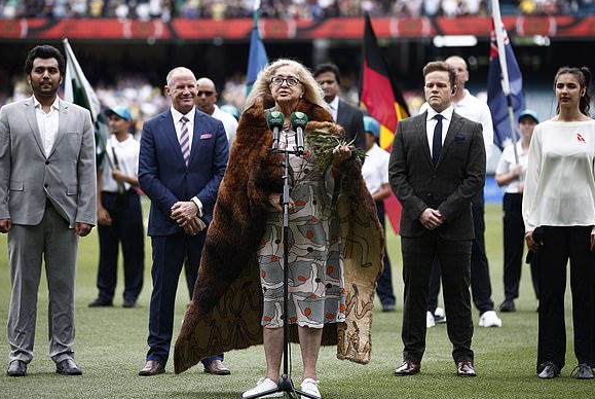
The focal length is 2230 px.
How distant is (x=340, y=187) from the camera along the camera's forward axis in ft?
46.9

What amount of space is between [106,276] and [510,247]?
15.5ft

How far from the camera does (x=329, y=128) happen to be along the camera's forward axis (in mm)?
13812

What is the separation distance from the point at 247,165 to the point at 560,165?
2.96 meters

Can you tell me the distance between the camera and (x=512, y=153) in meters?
25.2

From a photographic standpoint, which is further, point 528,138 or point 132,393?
point 528,138

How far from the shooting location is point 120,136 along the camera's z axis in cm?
2635

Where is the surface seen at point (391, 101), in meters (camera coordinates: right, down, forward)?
(1.11, -1.16, 26.42)

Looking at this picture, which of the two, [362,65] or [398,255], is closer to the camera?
[362,65]

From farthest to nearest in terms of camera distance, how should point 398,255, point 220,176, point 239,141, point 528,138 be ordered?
point 398,255
point 528,138
point 220,176
point 239,141

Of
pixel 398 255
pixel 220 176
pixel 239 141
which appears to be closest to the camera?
pixel 239 141

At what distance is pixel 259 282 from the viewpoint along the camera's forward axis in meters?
14.9

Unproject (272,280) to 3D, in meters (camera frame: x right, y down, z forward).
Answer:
(-0.16, 0.51, 14.05)

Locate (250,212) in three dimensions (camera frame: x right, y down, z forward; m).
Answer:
(-0.30, 0.08, 14.06)

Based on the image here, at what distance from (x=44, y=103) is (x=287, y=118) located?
2944 millimetres

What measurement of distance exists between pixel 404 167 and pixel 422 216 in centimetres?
62

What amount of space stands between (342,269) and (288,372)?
0.83 m

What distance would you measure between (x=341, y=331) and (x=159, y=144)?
2639 mm

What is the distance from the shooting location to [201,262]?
1472cm

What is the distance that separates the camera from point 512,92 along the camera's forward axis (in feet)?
84.5

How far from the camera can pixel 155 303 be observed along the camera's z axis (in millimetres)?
16440

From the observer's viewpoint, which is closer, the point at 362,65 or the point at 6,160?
the point at 6,160

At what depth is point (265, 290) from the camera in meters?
14.1
